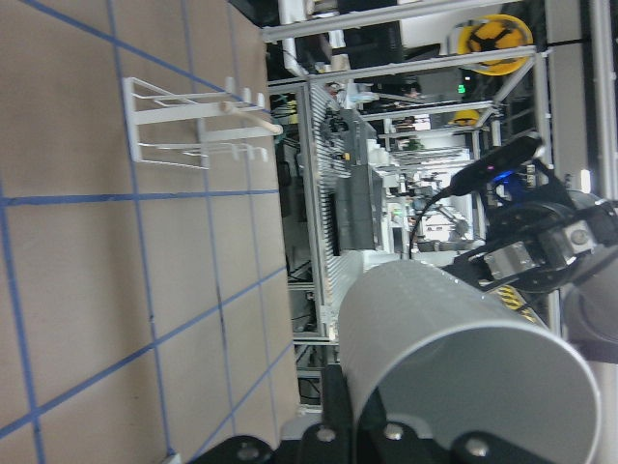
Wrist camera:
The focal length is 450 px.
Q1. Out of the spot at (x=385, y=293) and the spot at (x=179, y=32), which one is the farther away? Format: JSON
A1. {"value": "spot at (x=179, y=32)"}

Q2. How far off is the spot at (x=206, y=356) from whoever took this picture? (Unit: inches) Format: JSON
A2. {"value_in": 34}

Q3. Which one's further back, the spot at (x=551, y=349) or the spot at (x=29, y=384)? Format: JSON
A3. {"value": "spot at (x=29, y=384)"}

